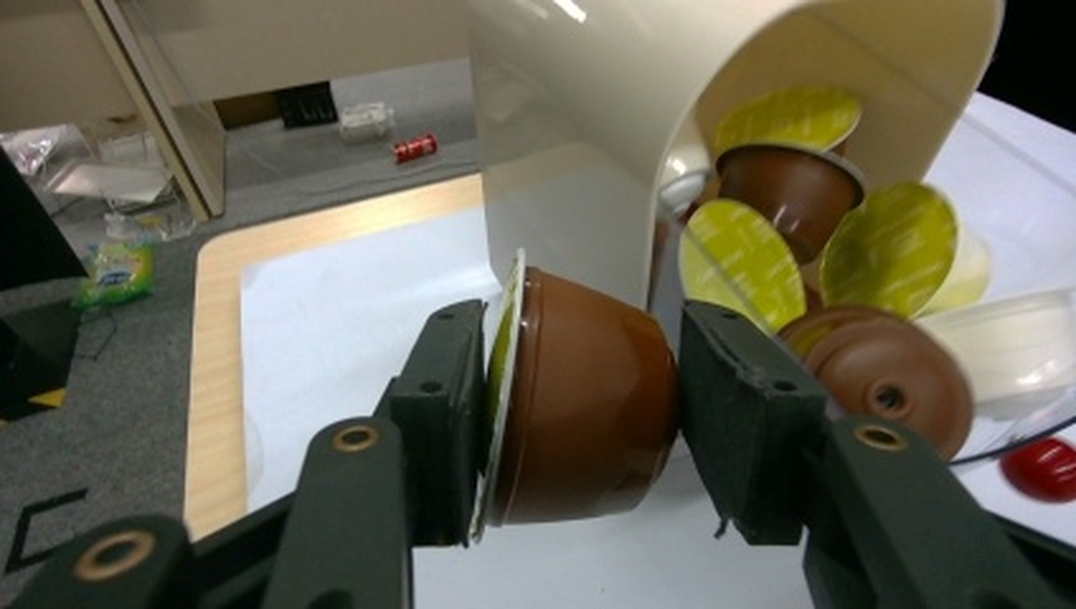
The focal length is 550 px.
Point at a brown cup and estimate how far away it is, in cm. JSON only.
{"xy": [798, 183], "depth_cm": 18.8}
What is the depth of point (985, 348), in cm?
15.8
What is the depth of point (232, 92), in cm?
136.9
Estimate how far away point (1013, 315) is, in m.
0.156
